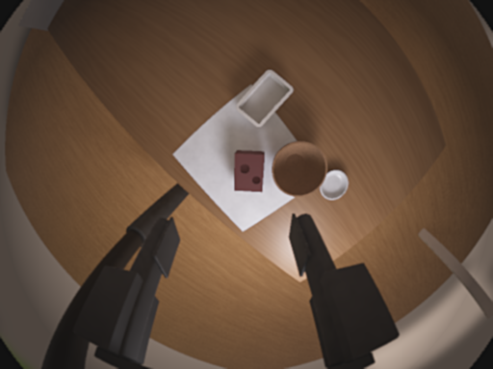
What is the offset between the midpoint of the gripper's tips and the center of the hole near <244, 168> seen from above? Approx. 30 millimetres.
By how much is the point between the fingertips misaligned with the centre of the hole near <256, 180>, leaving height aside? Approx. 54 millimetres.
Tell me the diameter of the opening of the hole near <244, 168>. Approx. 21 millimetres.
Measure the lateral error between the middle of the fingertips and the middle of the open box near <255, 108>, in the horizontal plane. Approx. 126 millimetres.
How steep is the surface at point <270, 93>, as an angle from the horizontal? Approx. 0 deg.
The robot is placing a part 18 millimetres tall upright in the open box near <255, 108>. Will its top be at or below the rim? Yes.
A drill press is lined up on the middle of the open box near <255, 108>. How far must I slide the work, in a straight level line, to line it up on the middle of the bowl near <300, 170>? Approx. 166 millimetres.
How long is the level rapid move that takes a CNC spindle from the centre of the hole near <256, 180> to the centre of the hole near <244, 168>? Approx. 36 millimetres.
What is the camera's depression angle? Approx. 70 deg.
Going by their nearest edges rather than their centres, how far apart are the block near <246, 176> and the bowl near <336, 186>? Approx. 142 millimetres.
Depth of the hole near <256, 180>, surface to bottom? Approx. 8 millimetres.
